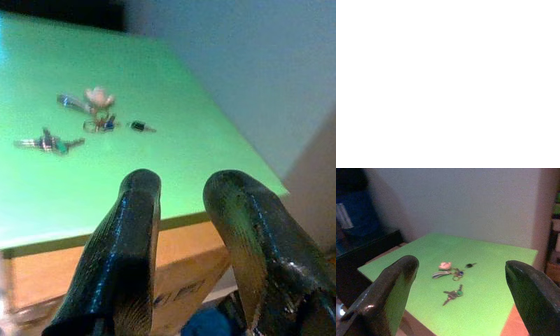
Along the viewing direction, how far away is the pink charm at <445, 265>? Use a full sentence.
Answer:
The distance between the lens and the pink charm at <445, 265> is 49.5 cm.
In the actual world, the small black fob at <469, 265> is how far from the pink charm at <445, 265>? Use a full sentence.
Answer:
The segment joining the small black fob at <469, 265> and the pink charm at <445, 265> has a length of 8.4 cm.
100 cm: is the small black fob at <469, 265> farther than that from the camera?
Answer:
no
